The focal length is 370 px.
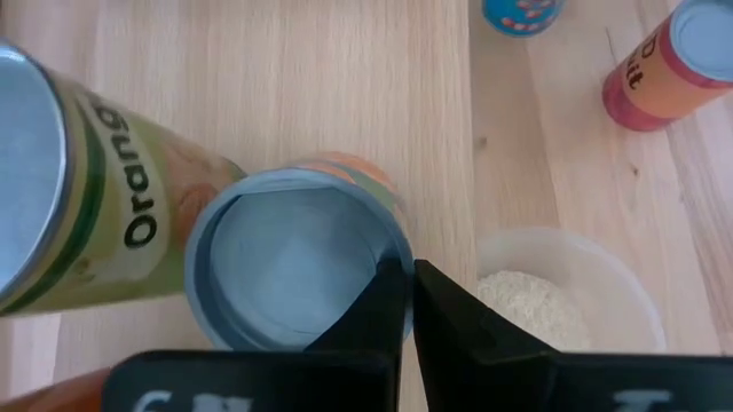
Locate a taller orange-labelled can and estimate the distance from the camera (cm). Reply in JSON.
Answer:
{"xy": [103, 206], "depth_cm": 9.2}

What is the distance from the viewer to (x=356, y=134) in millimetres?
172

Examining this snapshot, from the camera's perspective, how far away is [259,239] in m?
0.12

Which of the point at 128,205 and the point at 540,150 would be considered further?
the point at 540,150

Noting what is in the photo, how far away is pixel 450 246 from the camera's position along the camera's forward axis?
0.526 ft

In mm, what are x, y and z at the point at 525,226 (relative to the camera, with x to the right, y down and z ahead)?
(125, 13, 298)

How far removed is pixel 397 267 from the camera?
0.10 m

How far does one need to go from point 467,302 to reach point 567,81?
30.5 cm

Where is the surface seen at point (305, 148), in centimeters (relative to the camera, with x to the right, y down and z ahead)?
(-3.0, -2.9, 17.5)

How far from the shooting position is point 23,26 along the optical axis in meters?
0.20

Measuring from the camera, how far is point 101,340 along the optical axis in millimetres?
175

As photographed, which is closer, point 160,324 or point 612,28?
point 160,324

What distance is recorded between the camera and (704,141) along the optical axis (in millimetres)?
292

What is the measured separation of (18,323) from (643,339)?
50.9 centimetres

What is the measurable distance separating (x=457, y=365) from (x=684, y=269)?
314 millimetres

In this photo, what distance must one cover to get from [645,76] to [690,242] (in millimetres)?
134

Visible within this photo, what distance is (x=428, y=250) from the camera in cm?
16.1

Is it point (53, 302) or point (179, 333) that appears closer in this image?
point (53, 302)
